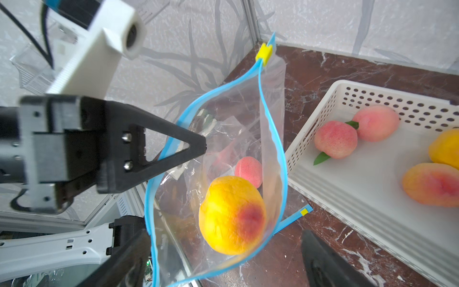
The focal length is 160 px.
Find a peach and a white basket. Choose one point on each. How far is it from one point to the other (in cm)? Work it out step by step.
Peach: pixel (378, 120), depth ≈ 31.8 cm
White basket: pixel (352, 185), depth ≈ 33.9 cm
Difference across the image ≈ 13.1 cm
Depth difference = 33.9 - 31.8 = 2.1 cm
Total distance = √(difference across the image² + depth difference²) = √(13.1² + 2.1²) = 13.3 cm
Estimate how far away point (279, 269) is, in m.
0.329
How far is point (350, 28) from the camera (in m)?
0.464
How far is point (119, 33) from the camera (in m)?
0.118
